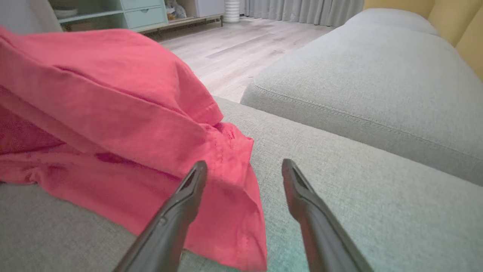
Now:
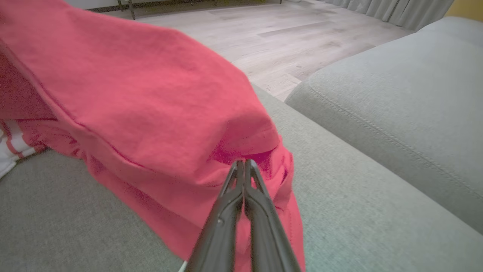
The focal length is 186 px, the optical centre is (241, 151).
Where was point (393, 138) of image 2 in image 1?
[334, 110]
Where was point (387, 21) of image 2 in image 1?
[318, 24]
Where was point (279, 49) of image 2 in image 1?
[230, 65]
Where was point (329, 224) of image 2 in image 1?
[281, 180]
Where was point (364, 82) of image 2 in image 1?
[300, 71]
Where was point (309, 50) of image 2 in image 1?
[257, 60]
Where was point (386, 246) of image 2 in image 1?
[334, 186]
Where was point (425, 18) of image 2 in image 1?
[349, 15]
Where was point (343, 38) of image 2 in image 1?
[284, 45]
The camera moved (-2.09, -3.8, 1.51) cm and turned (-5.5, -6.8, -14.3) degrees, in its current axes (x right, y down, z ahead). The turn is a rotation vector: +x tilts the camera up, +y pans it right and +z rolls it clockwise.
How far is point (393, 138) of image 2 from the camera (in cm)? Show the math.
In image 1: (334, 110)
Lens distortion: small
Without the rotation = (334, 110) rotated by (5.5, 6.8, 14.3) degrees = (376, 117)
Parallax in y = 117 - 138 = -21 px
Pixels from centre = 117 - 151 = -34 px
Depth = (focal length * move down - pixels from centre * move ahead) / parallax = (186 * (-3.8) - (-34) * 1.51) / (-21) = (-706.8 - (-51.34)) / (-21) = -655.46 / (-21) = 31.2 cm
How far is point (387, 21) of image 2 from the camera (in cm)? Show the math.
In image 1: (318, 24)
Lens distortion: too large to triangulate
Depth by eye ~ 243.6 cm
